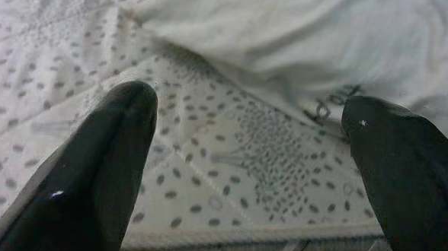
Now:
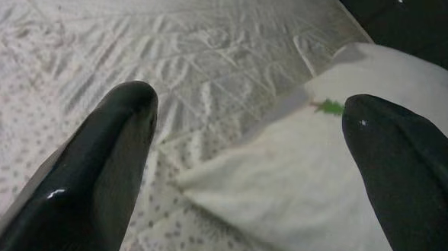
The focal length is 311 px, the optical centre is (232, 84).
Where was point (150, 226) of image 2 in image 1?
[115, 73]
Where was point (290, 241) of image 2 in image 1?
[280, 61]
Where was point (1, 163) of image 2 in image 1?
out of view
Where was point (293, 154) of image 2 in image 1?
out of view
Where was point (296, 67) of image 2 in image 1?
out of view
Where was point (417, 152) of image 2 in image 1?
on the gripper
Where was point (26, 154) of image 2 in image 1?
out of view
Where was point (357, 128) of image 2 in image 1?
on the gripper
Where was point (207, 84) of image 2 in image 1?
out of view
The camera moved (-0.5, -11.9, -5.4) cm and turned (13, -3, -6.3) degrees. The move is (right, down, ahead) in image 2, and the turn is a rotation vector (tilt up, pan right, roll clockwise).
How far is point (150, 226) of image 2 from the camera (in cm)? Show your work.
Match in image 1: (115, 73)
Lens distortion: small
Without the rotation = (115, 73) rotated by (-13, 3, 6.3) degrees = (130, 132)
Shift in y = 132 - 226 = -94 px
Pixels from centre = 132 - 84 = 48 px
Depth = (focal length · move down - pixels from centre · move ahead) / shift = (311 · (-11.9) - 48 · (-5.4)) / (-94) = (-3700.9 - (-259.2)) / (-94) = -3441.7 / (-94) = 36.6 cm
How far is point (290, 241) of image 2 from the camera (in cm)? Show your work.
Match in image 1: (280, 61)
Lens distortion: small
Without the rotation = (280, 61) rotated by (-13, 3, 6.3) degrees = (296, 138)
Shift in y = 138 - 241 = -103 px
Pixels from centre = 138 - 84 = 54 px
Depth = (focal length · move down - pixels from centre · move ahead) / shift = (311 · (-11.9) - 54 · (-5.4)) / (-103) = (-3700.9 - (-291.6)) / (-103) = -3409.3 / (-103) = 33.1 cm
